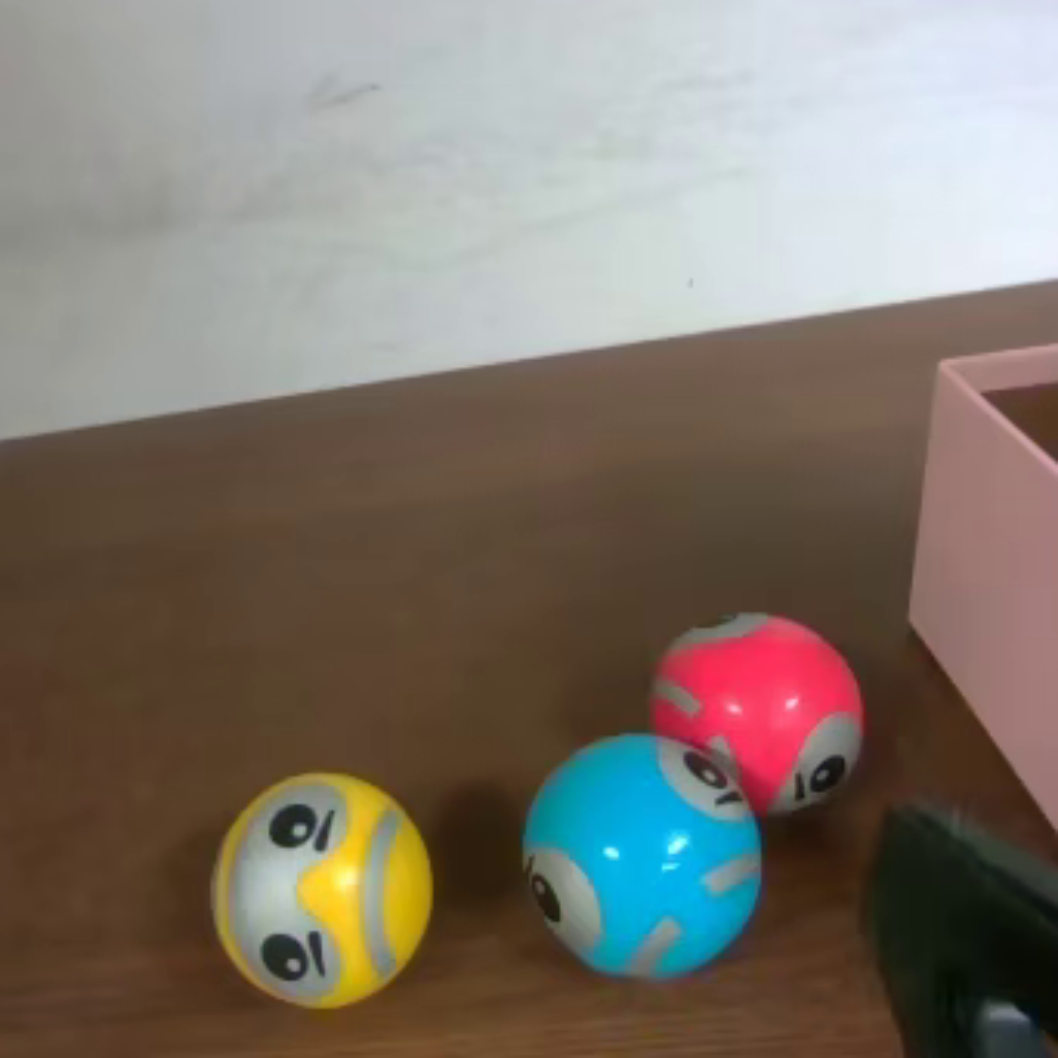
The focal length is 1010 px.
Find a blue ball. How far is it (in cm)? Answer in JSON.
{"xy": [638, 852], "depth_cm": 23.3}
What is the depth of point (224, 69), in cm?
54.5
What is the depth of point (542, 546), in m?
0.443
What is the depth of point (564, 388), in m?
0.583
